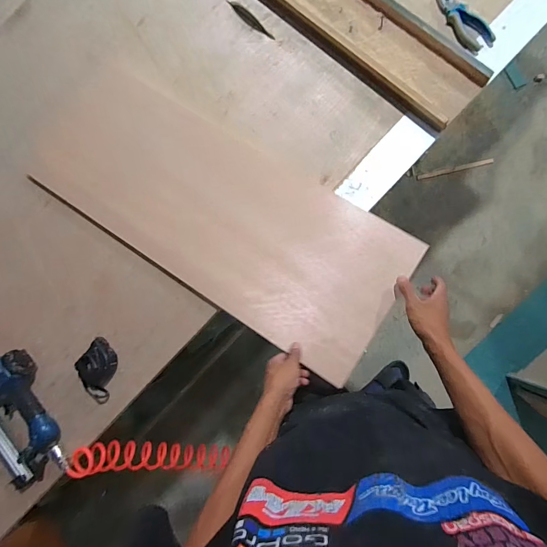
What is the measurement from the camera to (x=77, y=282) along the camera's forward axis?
0.80 m

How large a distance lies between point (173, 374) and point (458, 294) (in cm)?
116.4

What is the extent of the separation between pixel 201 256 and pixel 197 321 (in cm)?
13.4

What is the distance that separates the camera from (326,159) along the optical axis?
720 mm

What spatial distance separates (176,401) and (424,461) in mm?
1211

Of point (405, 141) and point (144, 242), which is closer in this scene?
point (405, 141)

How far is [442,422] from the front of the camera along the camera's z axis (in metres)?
0.54

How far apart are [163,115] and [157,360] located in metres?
0.53

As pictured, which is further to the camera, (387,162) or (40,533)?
(40,533)

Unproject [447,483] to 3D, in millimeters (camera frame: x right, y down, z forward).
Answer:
(161, 192, 311)

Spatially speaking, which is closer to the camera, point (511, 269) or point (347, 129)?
point (347, 129)

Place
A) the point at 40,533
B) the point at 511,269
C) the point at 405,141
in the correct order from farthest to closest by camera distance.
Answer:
the point at 40,533
the point at 511,269
the point at 405,141

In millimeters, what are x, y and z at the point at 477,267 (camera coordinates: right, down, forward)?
(831, -23, 1354)

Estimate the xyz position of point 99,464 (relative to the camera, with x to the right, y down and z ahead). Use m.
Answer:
(-0.348, 0.386, 0.746)

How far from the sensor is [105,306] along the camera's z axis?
2.566 feet

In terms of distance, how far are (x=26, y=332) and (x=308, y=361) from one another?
64.5 centimetres

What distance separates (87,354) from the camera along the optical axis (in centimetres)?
72.7

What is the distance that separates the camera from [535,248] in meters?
1.33

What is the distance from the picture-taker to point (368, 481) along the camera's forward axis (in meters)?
0.32

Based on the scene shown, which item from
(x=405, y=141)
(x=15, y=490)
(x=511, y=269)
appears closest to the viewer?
(x=405, y=141)

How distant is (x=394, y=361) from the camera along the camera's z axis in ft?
4.53

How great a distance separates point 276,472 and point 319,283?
37.7 centimetres

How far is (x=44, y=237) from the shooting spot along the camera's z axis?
819mm
